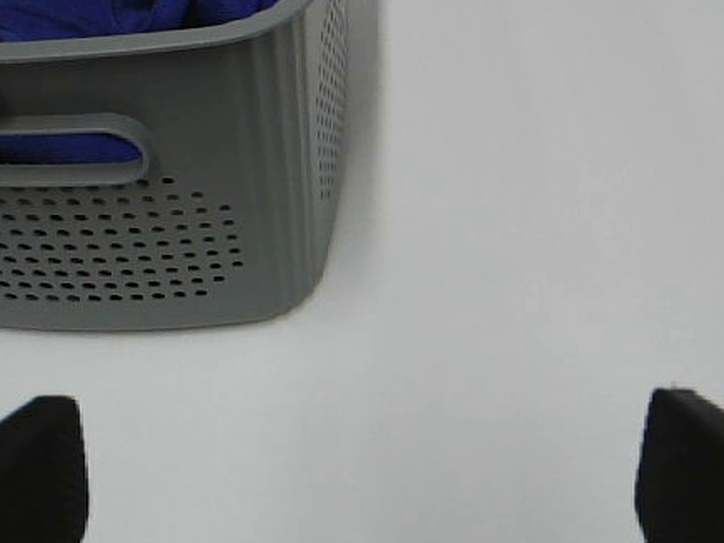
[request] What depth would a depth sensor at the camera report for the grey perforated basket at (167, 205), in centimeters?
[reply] Approx. 35 centimeters.
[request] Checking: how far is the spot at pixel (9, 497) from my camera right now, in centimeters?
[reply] Approx. 10 centimeters.
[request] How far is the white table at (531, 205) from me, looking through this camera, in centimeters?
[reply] Approx. 48 centimeters.
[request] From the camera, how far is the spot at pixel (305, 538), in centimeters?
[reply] Approx. 36 centimeters.
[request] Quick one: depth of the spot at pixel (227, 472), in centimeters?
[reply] Approx. 38 centimeters.
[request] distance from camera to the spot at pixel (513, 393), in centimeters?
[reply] Approx. 40 centimeters.
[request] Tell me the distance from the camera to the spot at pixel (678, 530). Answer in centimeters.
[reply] Approx. 11 centimeters.
